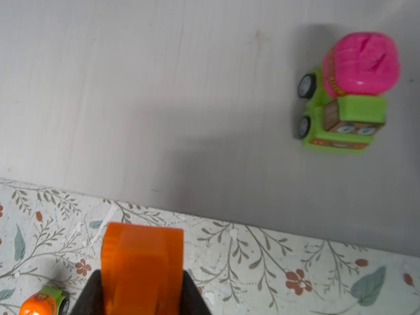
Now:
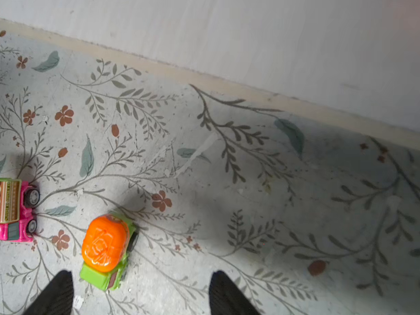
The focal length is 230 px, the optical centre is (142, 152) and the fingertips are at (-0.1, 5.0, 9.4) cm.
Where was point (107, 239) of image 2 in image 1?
out of view
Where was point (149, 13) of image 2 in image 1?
[32, 152]
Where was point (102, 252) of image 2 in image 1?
out of view
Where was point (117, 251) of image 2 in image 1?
out of view
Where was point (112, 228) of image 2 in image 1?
[38, 306]
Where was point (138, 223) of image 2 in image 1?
[68, 290]
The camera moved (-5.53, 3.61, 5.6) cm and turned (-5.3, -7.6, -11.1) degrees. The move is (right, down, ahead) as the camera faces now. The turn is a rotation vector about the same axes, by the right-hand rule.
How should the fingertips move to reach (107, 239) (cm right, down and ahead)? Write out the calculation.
In image 1: out of view, so can't triangulate
Depth by eye ≈ 13.9 cm
Right of the camera ≈ -2.1 cm
Down from the camera ≈ 4.9 cm
Offset = (right, down, depth) − fingertips = (-2.1, 4.9, 13.9) − (-0.1, 5.0, 9.4) = (-2.0, -0.1, 4.5) cm
Would closing now pinch that exact spot? no
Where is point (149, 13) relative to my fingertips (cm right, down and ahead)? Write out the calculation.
In image 1: (32, 152)
Lens distortion: small, but non-square pixels can throw off triangulation
Depth by eye ≈ 11.3 cm
Right of the camera ≈ 0.4 cm
Down from the camera ≈ -6.4 cm
Offset = (right, down, depth) − fingertips = (0.4, -6.4, 11.3) − (-0.1, 5.0, 9.4) = (0.5, -11.4, 1.9) cm
Would closing now pinch that exact spot? no
